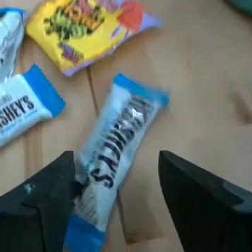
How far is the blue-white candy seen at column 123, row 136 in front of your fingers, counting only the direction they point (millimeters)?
7
